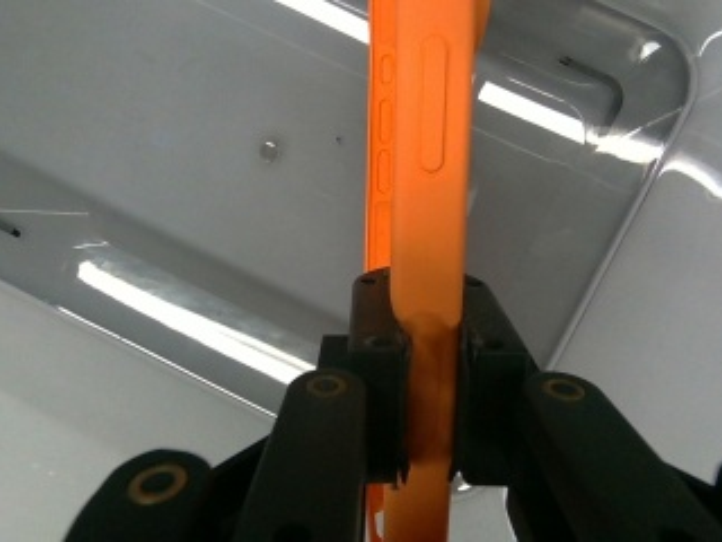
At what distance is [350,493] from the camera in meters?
0.05

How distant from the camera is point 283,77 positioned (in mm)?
158

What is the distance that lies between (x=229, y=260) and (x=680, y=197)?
0.478ft

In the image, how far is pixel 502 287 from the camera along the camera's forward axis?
157 millimetres

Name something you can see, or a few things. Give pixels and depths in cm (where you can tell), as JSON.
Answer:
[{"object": "clear bin", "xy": [118, 170]}, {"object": "orange phone case", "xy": [420, 125], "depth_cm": 7.0}]

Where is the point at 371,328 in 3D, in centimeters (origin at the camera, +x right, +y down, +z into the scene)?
(0.2, 0.9, 7.8)

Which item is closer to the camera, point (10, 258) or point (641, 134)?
point (641, 134)

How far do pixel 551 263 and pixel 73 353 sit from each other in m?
0.17

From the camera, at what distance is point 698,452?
0.16m

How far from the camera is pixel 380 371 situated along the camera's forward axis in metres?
0.07

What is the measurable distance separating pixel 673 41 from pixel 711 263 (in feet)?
0.22

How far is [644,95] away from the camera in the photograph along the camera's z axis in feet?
0.48

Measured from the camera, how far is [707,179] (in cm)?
14.8

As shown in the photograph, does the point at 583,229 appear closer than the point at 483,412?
No

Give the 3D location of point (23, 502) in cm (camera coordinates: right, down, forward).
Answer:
(-12.9, 8.9, 18.8)

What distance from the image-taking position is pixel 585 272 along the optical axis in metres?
0.15

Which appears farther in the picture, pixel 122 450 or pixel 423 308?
pixel 122 450
